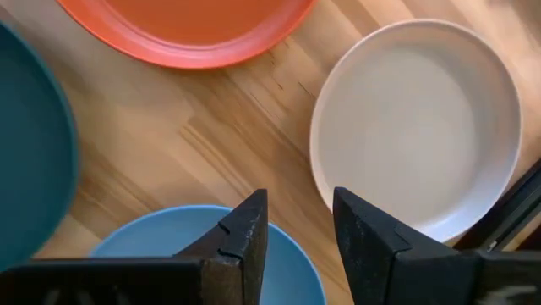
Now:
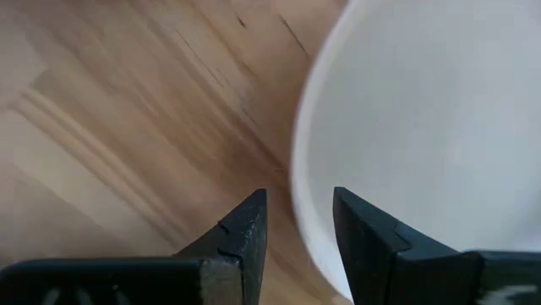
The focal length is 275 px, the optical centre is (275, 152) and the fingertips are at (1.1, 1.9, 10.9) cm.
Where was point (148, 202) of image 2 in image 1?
[235, 178]
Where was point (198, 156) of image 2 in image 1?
[262, 154]
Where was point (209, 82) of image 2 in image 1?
[267, 116]
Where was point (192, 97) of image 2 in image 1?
[259, 124]
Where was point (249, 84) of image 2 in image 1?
[287, 116]
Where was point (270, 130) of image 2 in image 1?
[298, 138]
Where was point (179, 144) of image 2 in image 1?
[252, 148]
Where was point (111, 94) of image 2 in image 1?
[221, 124]
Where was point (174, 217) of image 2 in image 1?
[248, 186]
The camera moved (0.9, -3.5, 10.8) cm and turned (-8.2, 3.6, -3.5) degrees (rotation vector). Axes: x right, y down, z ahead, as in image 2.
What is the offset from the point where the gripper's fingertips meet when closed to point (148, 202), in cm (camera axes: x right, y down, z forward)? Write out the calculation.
Same point in image 1: (235, 178)
Lens distortion: small
Without the rotation = (235, 178) rotated by (8.2, -3.6, 3.5) degrees = (217, 136)
Parallax in x = 217 - 148 = 69 px
Pixels from centre = 217 - 275 = -58 px
Depth = (focal length · move right - pixels from centre · move ahead) / parallax = (275 · 0.9 - (-58) · 10.8) / 69 = (247.5 - (-626.4)) / 69 = 873.9 / 69 = 12.7 cm
Right of the camera = (x - centre x) · depth / focal length = (148 - 275) · 12.7 / 275 = -5.9 cm
Down from the camera = (y - centre y) · depth / focal length = (202 - 152) · 12.7 / 275 = 2.3 cm
From the fingertips = (right, down, depth) - fingertips = (-5.9, 2.3, 12.7) - (1.1, 1.9, 10.9) = (-7.0, 0.4, 1.8) cm
Between the fingers? no
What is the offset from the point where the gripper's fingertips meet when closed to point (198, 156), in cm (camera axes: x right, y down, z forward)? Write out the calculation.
Same point in image 1: (262, 154)
Lens distortion: small
Without the rotation = (262, 154) rotated by (8.2, -3.6, 3.5) degrees = (245, 113)
Parallax in x = 245 - 198 = 47 px
Pixels from centre = 245 - 275 = -30 px
Depth = (focal length · move right - pixels from centre · move ahead) / parallax = (275 · 0.9 - (-30) · 10.8) / 47 = (247.5 - (-324)) / 47 = 571.5 / 47 = 12.2 cm
Right of the camera = (x - centre x) · depth / focal length = (198 - 275) · 12.2 / 275 = -3.4 cm
Down from the camera = (y - centre y) · depth / focal length = (156 - 152) · 12.2 / 275 = 0.2 cm
From the fingertips = (right, down, depth) - fingertips = (-3.4, 0.2, 12.2) - (1.1, 1.9, 10.9) = (-4.5, -1.7, 1.3) cm
Between the fingers? no
